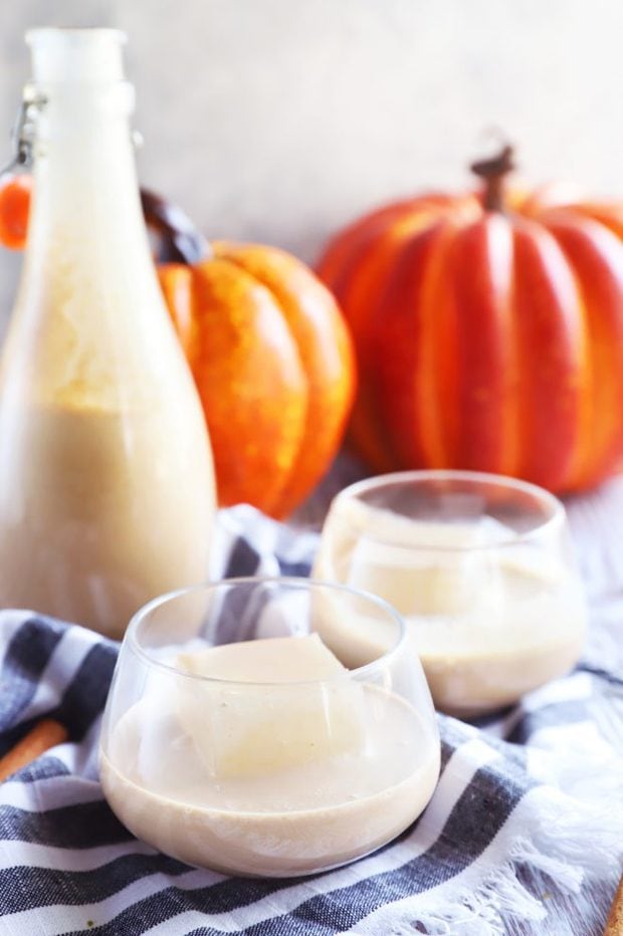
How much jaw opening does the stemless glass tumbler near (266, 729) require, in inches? 3.4 in
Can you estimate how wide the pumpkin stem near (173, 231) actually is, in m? 0.017 m
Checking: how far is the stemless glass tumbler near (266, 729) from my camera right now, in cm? 47.5 cm
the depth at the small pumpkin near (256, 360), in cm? 71.4 cm
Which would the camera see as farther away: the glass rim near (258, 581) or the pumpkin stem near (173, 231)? the pumpkin stem
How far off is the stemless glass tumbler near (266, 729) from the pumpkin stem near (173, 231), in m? 0.291 m
